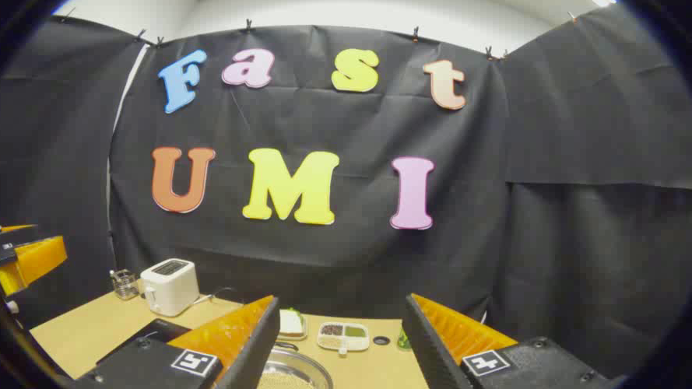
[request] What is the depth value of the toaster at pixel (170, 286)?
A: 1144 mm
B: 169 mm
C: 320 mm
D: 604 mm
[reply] D: 604 mm
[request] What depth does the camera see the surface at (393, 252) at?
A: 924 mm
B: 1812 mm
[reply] A: 924 mm
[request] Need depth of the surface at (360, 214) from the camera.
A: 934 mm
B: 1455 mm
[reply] A: 934 mm
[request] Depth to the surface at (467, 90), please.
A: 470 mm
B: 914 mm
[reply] B: 914 mm
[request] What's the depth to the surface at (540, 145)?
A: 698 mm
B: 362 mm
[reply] A: 698 mm
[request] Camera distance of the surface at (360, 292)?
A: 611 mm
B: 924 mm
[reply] B: 924 mm
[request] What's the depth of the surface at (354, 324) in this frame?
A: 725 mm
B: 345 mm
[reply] A: 725 mm
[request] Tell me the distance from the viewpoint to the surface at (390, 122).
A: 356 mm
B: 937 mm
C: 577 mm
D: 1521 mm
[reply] B: 937 mm
